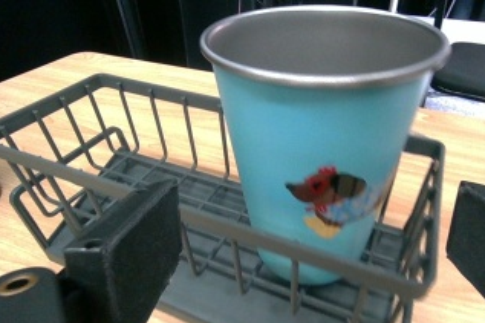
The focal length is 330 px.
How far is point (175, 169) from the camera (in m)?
0.246
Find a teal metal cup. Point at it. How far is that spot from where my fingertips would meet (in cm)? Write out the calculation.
Where the fingertips would meet: pixel (307, 202), depth: about 11.2 cm
Teal metal cup: pixel (286, 97), depth: about 9.4 cm
Ahead = object depth - fingertip depth = 9.4 - 11.2 = -1.8 cm
Right of the fingertips: about -0.7 cm
Down from the fingertips: about -3.1 cm
Straight-line distance = sqrt(ahead^2 + right^2 + down^2) = sqrt((-1.8)^2 + (-0.7)^2 + (-3.1)^2) = 3.7 cm
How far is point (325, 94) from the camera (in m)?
0.091
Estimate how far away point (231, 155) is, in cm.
33.3
